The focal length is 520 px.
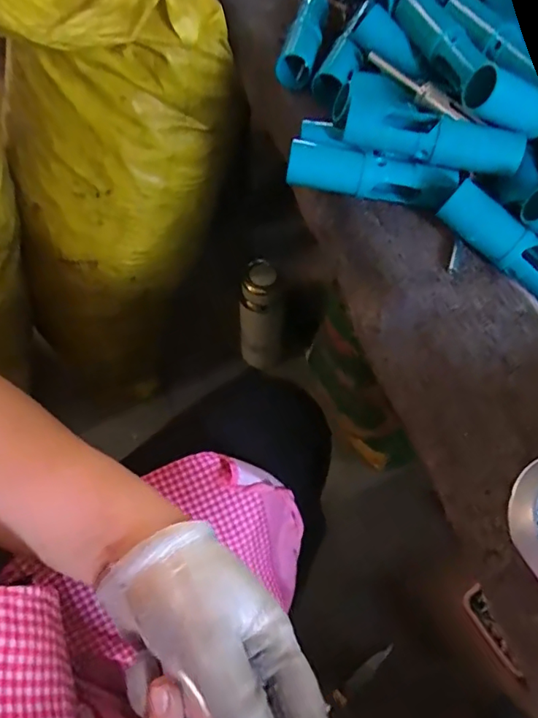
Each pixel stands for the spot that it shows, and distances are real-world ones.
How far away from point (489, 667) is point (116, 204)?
804 millimetres

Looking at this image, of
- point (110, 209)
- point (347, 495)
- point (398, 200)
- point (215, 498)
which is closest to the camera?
point (398, 200)

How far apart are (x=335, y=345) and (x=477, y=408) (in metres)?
0.389

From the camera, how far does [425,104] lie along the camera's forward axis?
392mm

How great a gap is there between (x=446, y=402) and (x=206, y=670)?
0.200 metres

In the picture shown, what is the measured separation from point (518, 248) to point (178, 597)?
284 mm

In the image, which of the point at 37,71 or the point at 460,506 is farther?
the point at 37,71

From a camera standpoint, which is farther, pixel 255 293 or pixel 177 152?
pixel 255 293

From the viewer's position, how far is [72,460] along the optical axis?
10.70 inches

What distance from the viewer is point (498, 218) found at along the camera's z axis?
332 mm

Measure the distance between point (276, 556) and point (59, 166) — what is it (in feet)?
1.640

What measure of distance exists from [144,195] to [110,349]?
0.325m

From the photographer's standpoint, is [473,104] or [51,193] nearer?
[473,104]

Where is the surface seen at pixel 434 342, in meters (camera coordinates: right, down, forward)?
(0.105, -0.010, 0.328)

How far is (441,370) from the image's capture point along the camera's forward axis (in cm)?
32.4

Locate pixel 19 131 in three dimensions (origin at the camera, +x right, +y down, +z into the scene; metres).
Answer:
(-0.342, -0.311, 0.723)

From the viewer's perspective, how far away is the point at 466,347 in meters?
0.319

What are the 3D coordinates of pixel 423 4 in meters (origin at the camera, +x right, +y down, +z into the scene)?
(0.120, -0.277, 0.405)

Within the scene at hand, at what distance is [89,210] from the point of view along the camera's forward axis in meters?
0.669

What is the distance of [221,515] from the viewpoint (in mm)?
421

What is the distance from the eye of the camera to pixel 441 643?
29.73 inches

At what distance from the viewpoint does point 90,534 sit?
0.820ft

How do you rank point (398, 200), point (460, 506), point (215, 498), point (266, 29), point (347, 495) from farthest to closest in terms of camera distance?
point (347, 495), point (266, 29), point (215, 498), point (398, 200), point (460, 506)
